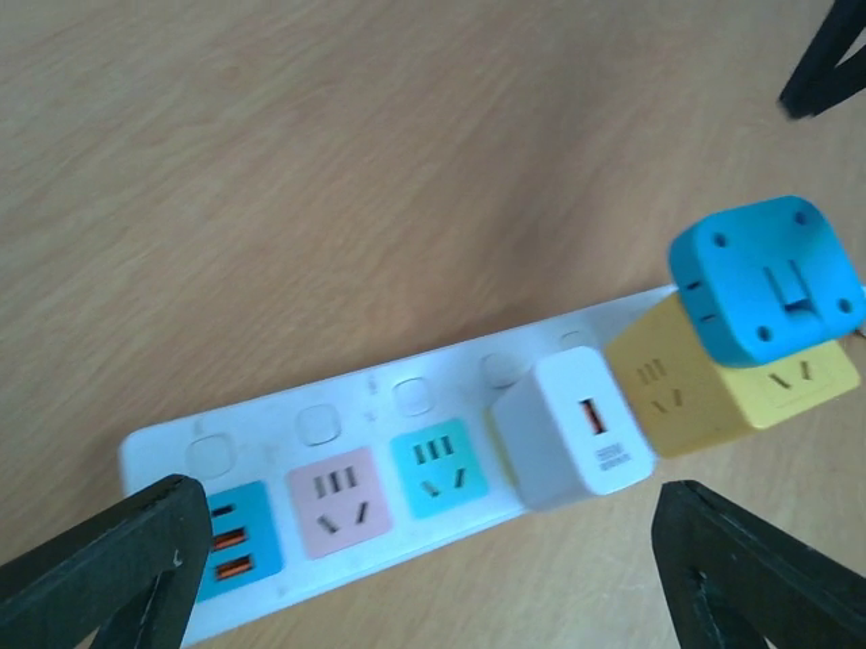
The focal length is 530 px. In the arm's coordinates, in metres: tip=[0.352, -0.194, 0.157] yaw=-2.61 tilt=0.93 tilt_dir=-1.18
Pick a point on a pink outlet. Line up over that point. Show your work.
Pink outlet: at (338, 499)
Spot straight below the gripper: (374, 545)
Error right in the image ≈ -0.015 m
Error up in the image ≈ 0.016 m
Image right, in the arm's axes = (cos(yaw), sin(yaw)) = (cos(-2.61), sin(-2.61)) = (-0.862, -0.507)
Image up, in the arm's axes = (-sin(yaw), cos(yaw)) = (0.507, -0.862)
Move = error right * image right + error up * image up = -0.015 * (-0.862, -0.507) + 0.016 * (0.507, -0.862) = (0.021, -0.006) m
Target = tip + move = (0.352, -0.194) + (0.021, -0.006) = (0.373, -0.200) m
Distance to move = sqrt(0.021^2 + (-0.006)^2) = 0.022 m
Lined up to begin with (within 0.02 m)? 0.022 >= 0.02, so no
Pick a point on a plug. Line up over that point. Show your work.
Plug: at (575, 445)
Spot straight below the gripper: (374, 545)
Error right in the image ≈ 0.060 m
Error up in the image ≈ 0.030 m
Image right, in the arm's axes = (cos(yaw), sin(yaw)) = (cos(-2.61), sin(-2.61)) = (-0.862, -0.507)
Image up, in the arm's axes = (-sin(yaw), cos(yaw)) = (0.507, -0.862)
Move = error right * image right + error up * image up = 0.060 * (-0.862, -0.507) + 0.030 * (0.507, -0.862) = (-0.037, -0.056) m
Target = tip + move = (0.352, -0.194) + (-0.037, -0.056) = (0.315, -0.250) m
Distance to move = sqrt((-0.037)^2 + (-0.056)^2) = 0.067 m
Lined up to begin with (within 0.02 m)? 0.067 >= 0.02, so no
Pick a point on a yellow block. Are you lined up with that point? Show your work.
Yellow block: at (693, 404)
Spot straight below the gripper: (374, 545)
Error right in the image ≈ 0.118 m
Error up in the image ≈ 0.050 m
Image right, in the arm's axes = (cos(yaw), sin(yaw)) = (cos(-2.61), sin(-2.61)) = (-0.862, -0.507)
Image up, in the arm's axes = (-sin(yaw), cos(yaw)) = (0.507, -0.862)
Move = error right * image right + error up * image up = 0.118 * (-0.862, -0.507) + 0.050 * (0.507, -0.862) = (-0.076, -0.103) m
Target = tip + move = (0.352, -0.194) + (-0.076, -0.103) = (0.276, -0.297) m
Distance to move = sqrt((-0.076)^2 + (-0.103)^2) = 0.128 m
Lined up (within 0.02 m)? 0.128 >= 0.02, so no
